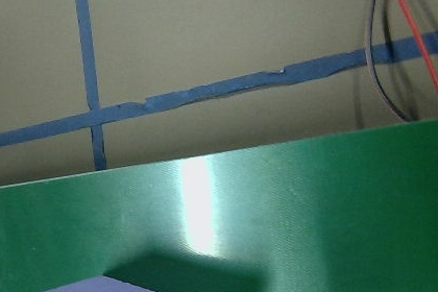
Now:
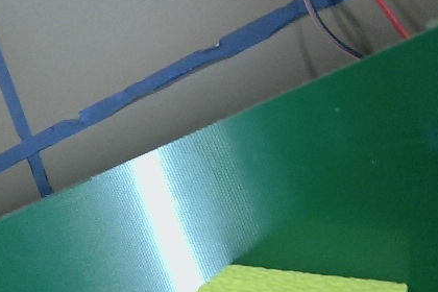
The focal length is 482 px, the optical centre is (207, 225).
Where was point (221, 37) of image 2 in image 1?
[286, 65]
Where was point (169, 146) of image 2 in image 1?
[217, 157]
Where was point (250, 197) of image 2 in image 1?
[274, 217]
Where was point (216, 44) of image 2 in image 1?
[280, 70]
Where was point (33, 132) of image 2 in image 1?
[102, 106]
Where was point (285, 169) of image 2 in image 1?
[309, 202]
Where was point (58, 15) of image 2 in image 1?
[148, 9]
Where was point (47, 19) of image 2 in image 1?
[138, 10]
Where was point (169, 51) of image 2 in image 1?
[237, 66]
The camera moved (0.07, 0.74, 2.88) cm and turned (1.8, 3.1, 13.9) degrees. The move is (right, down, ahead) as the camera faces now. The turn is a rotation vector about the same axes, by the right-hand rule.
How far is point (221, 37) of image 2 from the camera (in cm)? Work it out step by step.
Same point in image 1: (286, 65)
Lens distortion: small
Corrected for the turn = (286, 65) rotated by (-1.8, -3.1, -13.9) degrees = (221, 71)
Disparity in y = 71 - 37 = 34 px
Pixels from centre = 71 - 225 = -154 px
Depth = (focal length × move down - pixels from centre × move ahead) / disparity = (482 × 0.74 - (-154) × 2.88) / 34 = (356.68 - (-443.52)) / 34 = 800.2 / 34 = 23.5 cm
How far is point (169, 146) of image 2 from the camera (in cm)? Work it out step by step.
Same point in image 1: (217, 157)
Lens distortion: small
Corrected for the turn = (217, 157) rotated by (-1.8, -3.1, -13.9) degrees = (176, 175)
Disparity in y = 175 - 146 = 29 px
Pixels from centre = 175 - 225 = -50 px
Depth = (focal length × move down - pixels from centre × move ahead) / disparity = (482 × 0.74 - (-50) × 2.88) / 29 = (356.68 - (-144)) / 29 = 500.68 / 29 = 17.3 cm
